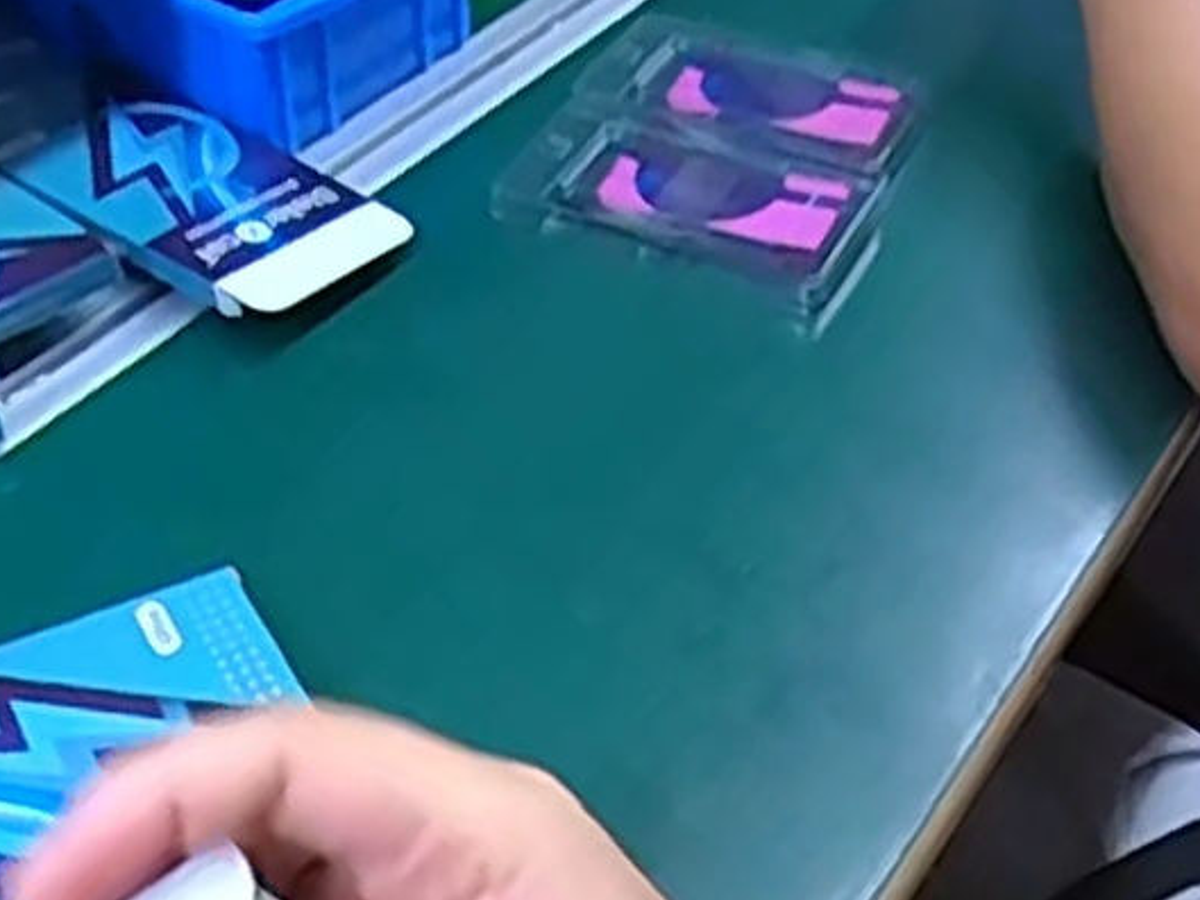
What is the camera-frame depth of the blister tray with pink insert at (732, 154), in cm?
60.8
